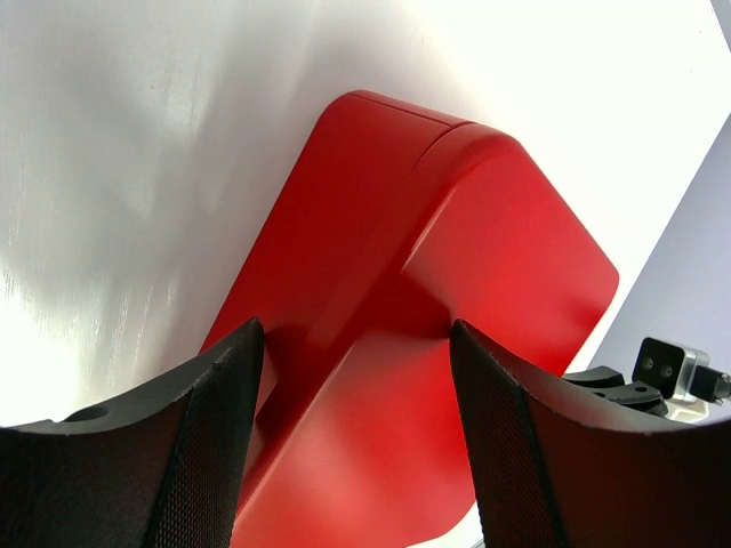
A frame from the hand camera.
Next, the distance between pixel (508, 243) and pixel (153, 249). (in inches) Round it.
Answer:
5in.
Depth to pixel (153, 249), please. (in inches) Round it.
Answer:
6in.
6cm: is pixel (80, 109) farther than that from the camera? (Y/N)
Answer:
Y.
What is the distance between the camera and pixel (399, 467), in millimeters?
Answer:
172mm.
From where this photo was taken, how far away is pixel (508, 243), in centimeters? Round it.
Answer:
15cm.
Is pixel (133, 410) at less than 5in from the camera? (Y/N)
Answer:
Y.
